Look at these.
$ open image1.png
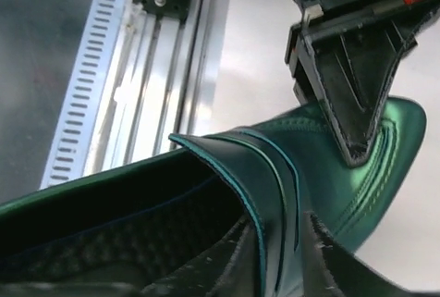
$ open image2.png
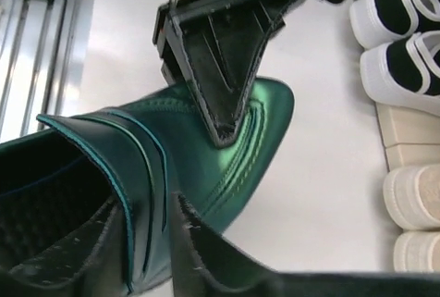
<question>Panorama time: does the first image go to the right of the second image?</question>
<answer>no</answer>
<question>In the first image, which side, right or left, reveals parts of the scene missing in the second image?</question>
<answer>left</answer>
